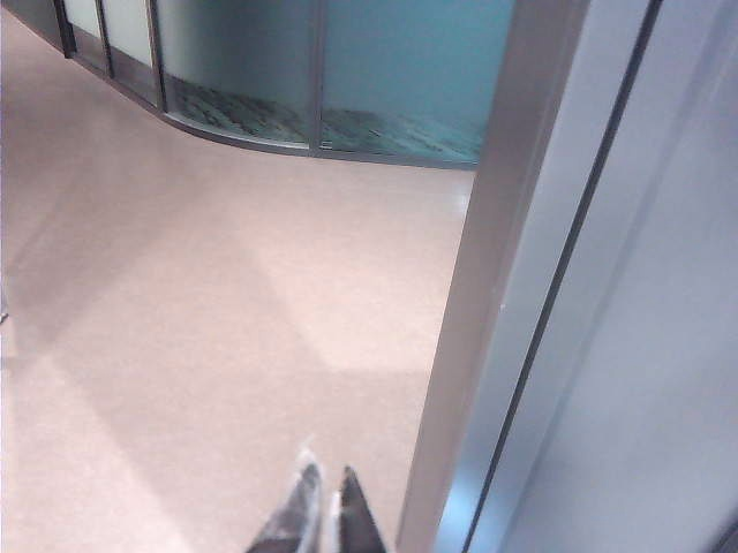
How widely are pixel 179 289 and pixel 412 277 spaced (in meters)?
0.741

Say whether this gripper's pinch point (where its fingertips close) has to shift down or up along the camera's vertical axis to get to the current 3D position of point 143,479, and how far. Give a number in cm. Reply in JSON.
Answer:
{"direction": "down", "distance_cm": 36.7}

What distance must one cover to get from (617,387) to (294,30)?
7.892 ft

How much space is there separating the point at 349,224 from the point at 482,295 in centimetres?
179.3

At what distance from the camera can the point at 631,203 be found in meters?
0.226

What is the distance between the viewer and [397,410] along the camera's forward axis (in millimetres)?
1277

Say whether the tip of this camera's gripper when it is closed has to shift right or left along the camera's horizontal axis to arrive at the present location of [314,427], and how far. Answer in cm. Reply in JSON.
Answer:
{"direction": "left", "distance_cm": 13.9}

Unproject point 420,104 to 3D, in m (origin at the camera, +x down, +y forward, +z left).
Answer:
(-0.849, 2.559, -0.203)

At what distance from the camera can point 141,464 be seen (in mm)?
1082

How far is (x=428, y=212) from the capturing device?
2.199 meters

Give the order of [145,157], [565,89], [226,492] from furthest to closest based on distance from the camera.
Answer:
1. [145,157]
2. [226,492]
3. [565,89]

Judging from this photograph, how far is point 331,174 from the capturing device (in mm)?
2417

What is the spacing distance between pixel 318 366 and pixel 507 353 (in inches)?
44.95

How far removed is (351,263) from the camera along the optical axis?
71.02 inches

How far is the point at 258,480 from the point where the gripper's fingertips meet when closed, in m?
1.083

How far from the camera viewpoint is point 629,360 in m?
0.280

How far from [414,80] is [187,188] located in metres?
1.165

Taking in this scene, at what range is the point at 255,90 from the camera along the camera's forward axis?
2501 mm

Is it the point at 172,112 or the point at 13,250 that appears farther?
the point at 172,112

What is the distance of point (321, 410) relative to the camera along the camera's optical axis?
49.27 inches

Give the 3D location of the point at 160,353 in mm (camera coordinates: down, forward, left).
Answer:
(194, 1352, 561)

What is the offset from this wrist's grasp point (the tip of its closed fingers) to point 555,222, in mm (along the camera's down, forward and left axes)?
(-62, 134, -86)

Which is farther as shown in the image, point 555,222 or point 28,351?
point 28,351

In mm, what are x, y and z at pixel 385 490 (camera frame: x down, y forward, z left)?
(442, 1093, -14)

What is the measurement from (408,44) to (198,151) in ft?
3.579

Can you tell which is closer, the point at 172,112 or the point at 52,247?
the point at 52,247

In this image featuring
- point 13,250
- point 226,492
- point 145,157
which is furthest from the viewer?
point 145,157
